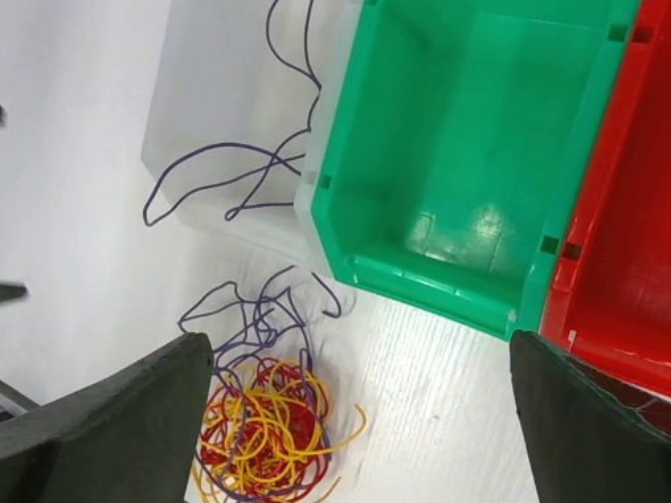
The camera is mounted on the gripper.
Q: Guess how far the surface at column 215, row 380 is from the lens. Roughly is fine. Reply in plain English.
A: Its depth is about 410 millimeters.
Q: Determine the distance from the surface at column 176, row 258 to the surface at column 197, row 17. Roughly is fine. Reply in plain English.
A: Roughly 173 millimeters.
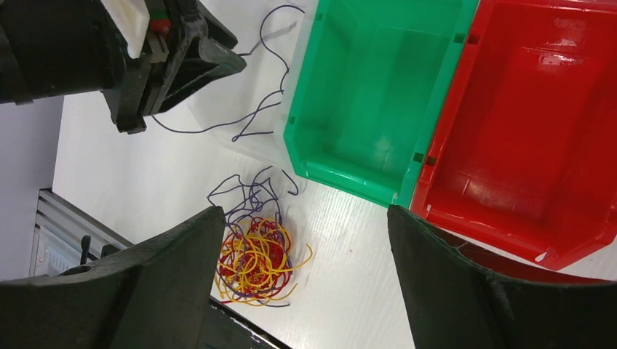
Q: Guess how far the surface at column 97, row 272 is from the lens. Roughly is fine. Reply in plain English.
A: Its depth is about 72 millimeters.
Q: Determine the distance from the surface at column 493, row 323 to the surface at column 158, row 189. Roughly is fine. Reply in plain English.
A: Roughly 479 millimeters.
